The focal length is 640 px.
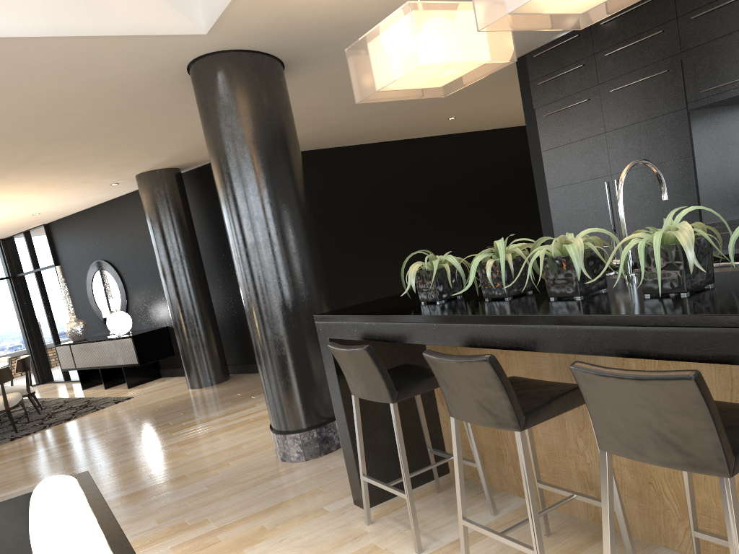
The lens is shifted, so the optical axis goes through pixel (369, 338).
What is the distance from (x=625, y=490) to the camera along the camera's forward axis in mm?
2592

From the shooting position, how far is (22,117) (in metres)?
4.57

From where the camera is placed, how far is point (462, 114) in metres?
8.19

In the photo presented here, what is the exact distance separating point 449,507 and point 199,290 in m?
5.59

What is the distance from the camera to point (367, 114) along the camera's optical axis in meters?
6.95

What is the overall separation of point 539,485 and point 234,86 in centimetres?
305

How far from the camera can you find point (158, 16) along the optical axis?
3.55m

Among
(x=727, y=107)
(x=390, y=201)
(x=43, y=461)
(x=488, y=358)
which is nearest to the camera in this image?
(x=488, y=358)

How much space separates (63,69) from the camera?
378 centimetres

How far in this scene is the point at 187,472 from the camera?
4.71m

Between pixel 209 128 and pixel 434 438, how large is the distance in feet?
8.07

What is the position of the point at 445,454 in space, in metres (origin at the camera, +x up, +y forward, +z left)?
(-0.59, 3.24, -0.39)

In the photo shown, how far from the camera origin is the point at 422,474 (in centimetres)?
358

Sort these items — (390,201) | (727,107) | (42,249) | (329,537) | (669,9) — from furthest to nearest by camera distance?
(42,249) → (390,201) → (727,107) → (669,9) → (329,537)

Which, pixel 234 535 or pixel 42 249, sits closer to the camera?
pixel 234 535

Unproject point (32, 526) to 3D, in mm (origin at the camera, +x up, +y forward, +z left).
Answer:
(-598, 2016, 1065)

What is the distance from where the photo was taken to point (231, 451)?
5.00 m

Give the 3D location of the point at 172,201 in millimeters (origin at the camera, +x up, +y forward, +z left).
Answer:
(1666, 7779, 2410)

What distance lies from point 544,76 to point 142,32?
349 centimetres

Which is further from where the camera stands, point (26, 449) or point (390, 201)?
point (390, 201)

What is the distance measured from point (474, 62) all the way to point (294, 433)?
264 cm

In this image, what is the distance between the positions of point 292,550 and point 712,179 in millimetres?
3996

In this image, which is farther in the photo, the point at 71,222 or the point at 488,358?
the point at 71,222
